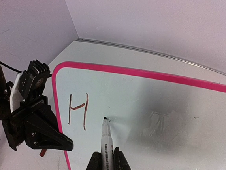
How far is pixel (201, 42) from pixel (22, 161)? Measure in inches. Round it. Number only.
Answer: 29
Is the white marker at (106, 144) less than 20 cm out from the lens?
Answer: yes
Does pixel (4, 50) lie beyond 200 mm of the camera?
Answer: yes
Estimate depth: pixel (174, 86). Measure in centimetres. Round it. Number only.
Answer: 11
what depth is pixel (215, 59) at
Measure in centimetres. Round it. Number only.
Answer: 41
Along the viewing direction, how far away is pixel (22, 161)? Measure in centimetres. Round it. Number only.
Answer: 31
